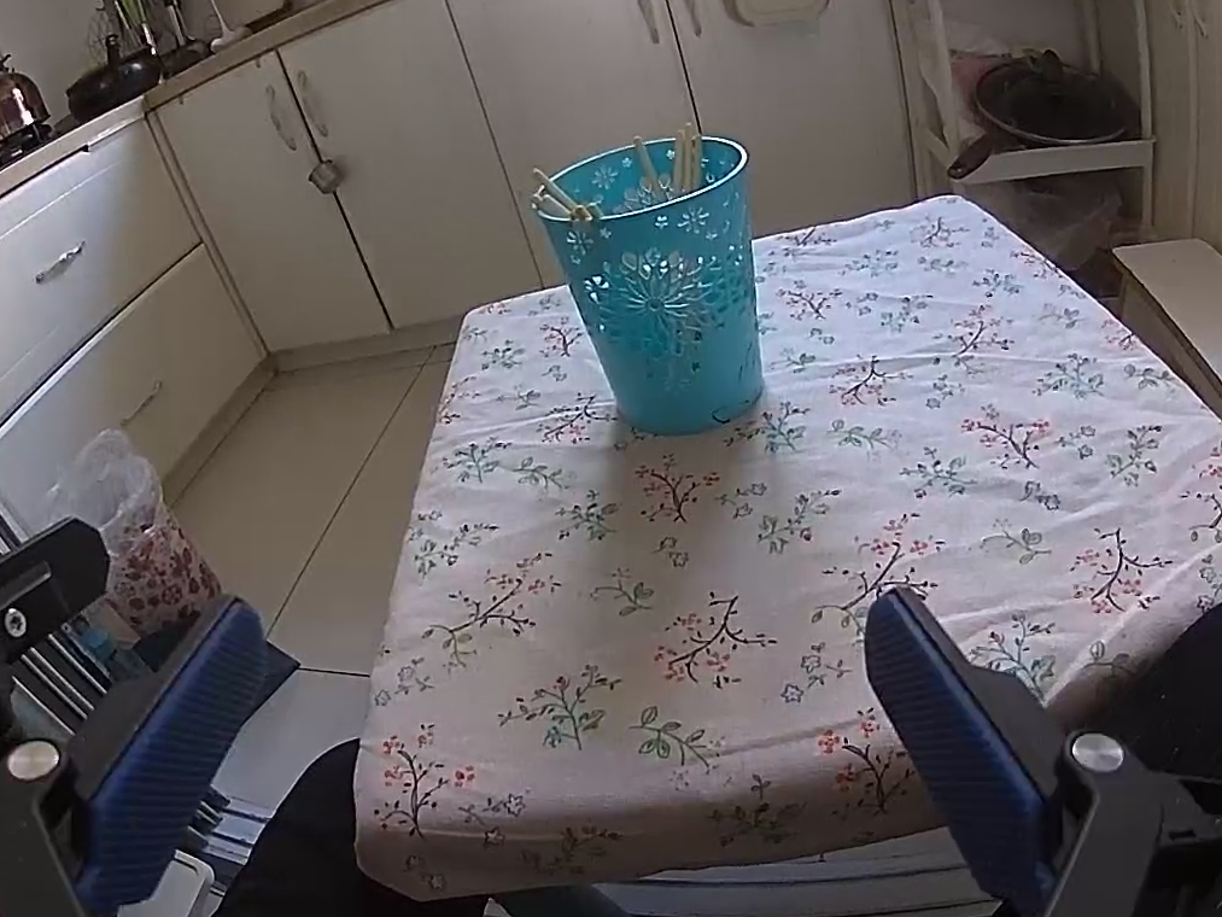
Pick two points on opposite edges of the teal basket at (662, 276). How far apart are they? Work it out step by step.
Physical span ≈ 16.8 cm
Opposite edges: (643, 183), (660, 433)
Span in the image = √((660 − 643)² + (433 − 183)²) = 251 px
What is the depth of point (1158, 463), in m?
0.312
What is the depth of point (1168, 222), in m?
0.854
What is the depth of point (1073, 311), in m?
0.443
